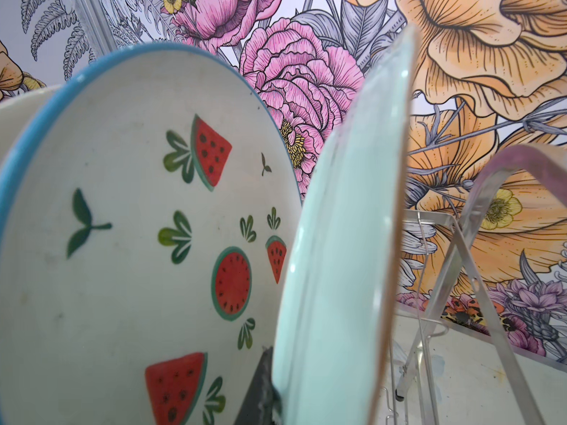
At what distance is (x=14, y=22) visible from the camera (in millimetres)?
522

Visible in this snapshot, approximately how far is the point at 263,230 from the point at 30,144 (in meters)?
0.13

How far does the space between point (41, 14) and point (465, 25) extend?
0.79m

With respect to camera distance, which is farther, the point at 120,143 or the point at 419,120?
the point at 419,120

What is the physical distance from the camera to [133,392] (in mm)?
83

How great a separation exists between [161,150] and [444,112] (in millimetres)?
383

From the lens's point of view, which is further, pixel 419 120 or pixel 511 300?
pixel 511 300

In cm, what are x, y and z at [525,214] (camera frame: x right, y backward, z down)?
(35.6, -34.1, 0.3)

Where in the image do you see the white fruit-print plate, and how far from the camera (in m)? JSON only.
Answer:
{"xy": [133, 221], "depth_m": 0.091}

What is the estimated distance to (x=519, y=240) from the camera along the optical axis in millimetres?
358

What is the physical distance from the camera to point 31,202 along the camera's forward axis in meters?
0.06

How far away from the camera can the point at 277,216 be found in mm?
200

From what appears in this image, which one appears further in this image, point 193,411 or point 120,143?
point 193,411

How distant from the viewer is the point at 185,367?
106 millimetres

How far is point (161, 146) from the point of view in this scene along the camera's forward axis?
0.10 meters

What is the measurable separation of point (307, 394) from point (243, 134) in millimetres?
137

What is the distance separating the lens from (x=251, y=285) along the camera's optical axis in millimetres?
160

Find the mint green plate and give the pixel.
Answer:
(346,240)

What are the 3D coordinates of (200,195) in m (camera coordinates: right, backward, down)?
(-0.042, -0.125, -0.008)
